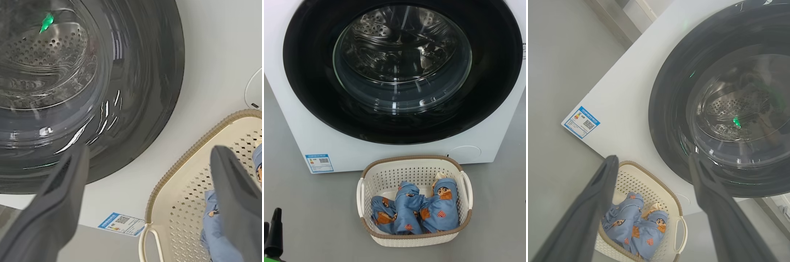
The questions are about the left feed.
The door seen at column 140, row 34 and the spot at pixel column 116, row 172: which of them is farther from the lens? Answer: The spot at pixel column 116, row 172
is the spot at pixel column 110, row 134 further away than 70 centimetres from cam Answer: Nope
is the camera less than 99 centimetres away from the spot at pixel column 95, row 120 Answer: Yep
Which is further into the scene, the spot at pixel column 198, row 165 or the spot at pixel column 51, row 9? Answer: The spot at pixel column 198, row 165
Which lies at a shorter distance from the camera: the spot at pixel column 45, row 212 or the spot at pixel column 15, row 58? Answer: The spot at pixel column 45, row 212
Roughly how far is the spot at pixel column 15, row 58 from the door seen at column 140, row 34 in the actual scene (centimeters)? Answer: 20.3 centimetres
